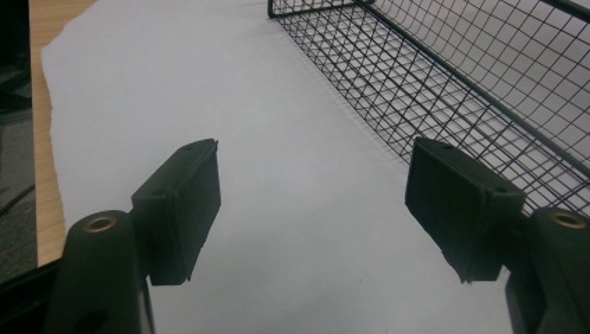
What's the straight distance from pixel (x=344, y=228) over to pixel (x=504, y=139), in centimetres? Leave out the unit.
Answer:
17.0
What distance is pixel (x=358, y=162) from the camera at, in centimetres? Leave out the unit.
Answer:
21.8
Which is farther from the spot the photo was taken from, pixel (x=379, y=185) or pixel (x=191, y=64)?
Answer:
pixel (x=191, y=64)
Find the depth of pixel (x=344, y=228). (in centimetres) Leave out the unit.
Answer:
18.3
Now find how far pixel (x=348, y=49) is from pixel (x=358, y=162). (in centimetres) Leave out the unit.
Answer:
15.3
